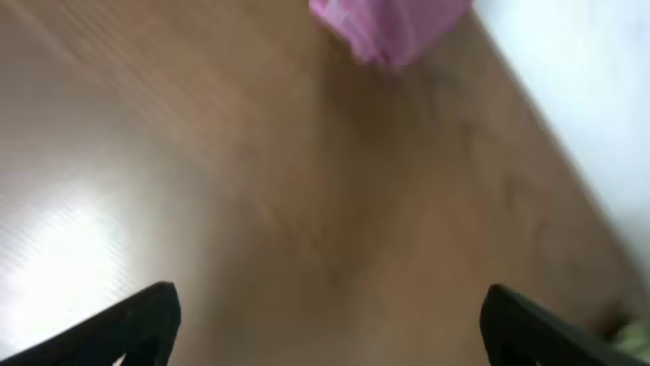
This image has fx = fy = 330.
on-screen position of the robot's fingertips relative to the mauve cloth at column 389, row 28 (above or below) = below
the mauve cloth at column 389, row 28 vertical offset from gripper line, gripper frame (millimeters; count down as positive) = -67
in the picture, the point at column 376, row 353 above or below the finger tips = below
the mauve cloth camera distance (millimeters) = 291
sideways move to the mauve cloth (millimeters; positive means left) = -54
